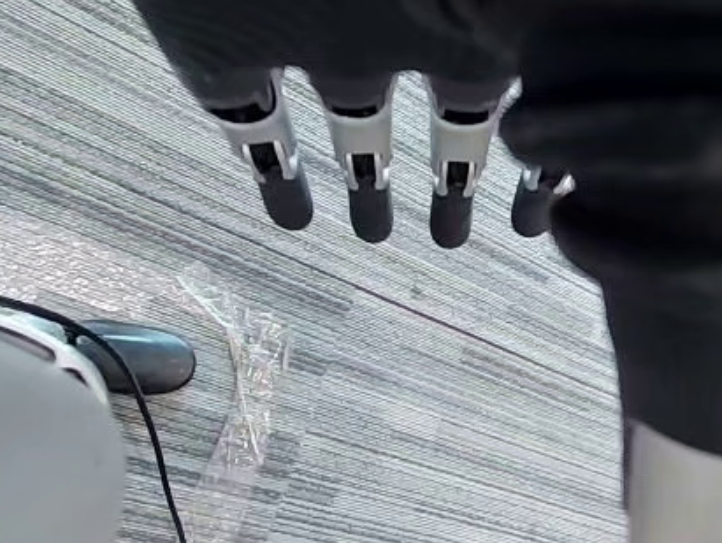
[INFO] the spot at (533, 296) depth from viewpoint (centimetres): 70.5
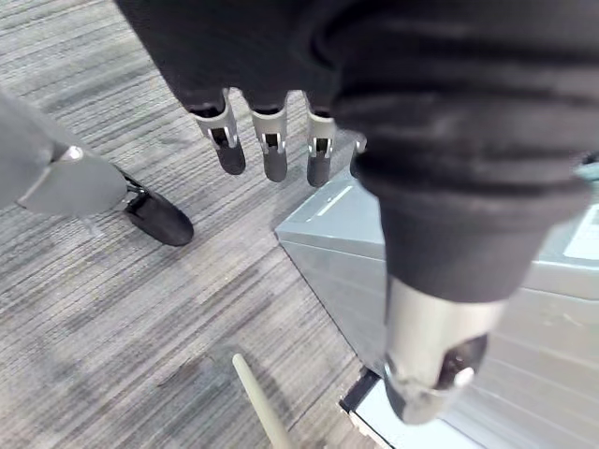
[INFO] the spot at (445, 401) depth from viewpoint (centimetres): 8.5
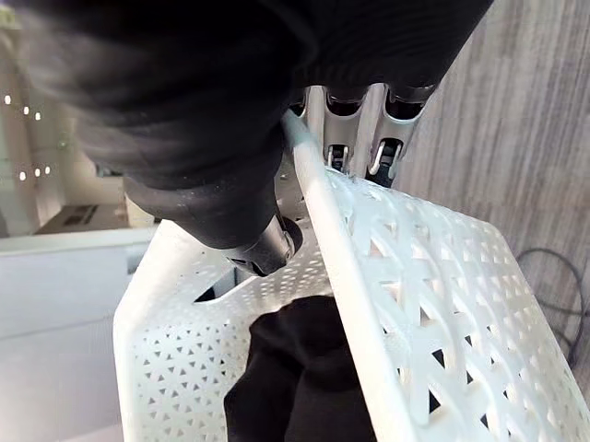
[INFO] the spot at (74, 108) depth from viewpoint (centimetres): 4.6
